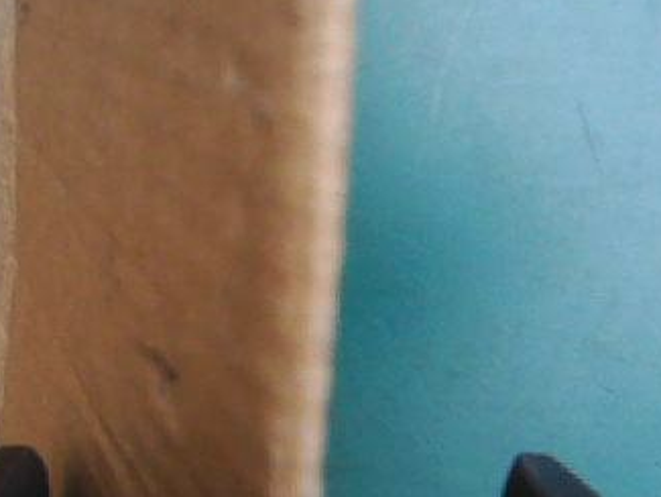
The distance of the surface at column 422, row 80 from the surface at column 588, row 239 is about 39 mm.
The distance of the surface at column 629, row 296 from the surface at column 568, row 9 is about 50 mm.
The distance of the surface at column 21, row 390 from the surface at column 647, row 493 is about 111 mm.
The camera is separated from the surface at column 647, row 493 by 185 mm.
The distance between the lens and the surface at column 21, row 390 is 159 mm.
